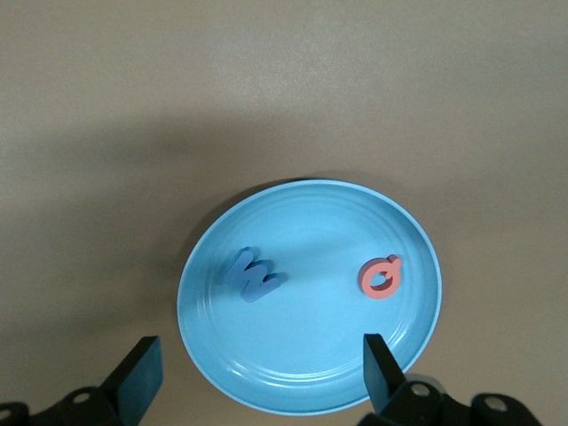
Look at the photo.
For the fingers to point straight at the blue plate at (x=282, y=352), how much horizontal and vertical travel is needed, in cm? Right: 1 cm and down: 7 cm
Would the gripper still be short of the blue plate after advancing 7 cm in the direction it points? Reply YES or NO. YES
